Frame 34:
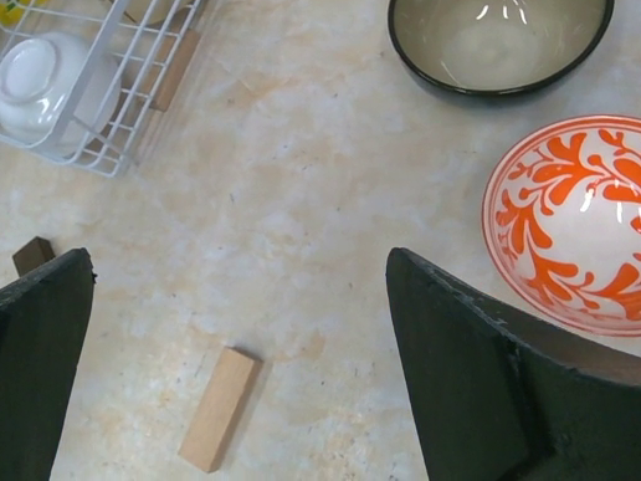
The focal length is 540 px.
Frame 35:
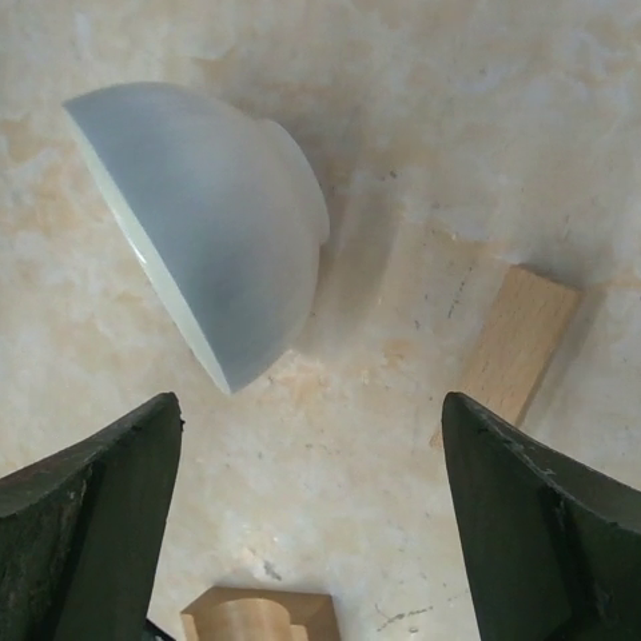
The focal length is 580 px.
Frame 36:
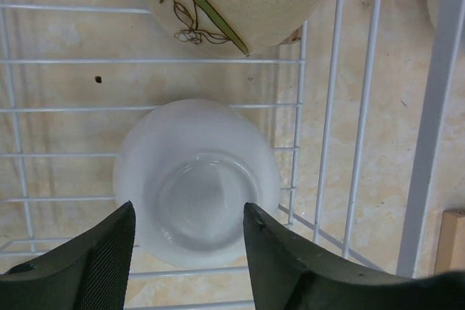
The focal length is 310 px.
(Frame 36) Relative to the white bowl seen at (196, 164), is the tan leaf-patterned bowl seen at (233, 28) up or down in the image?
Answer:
up
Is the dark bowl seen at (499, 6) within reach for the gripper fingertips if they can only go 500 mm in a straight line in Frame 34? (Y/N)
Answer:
Y.
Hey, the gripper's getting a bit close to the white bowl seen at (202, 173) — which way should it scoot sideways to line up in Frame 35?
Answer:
left
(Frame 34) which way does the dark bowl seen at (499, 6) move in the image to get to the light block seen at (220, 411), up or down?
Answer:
down
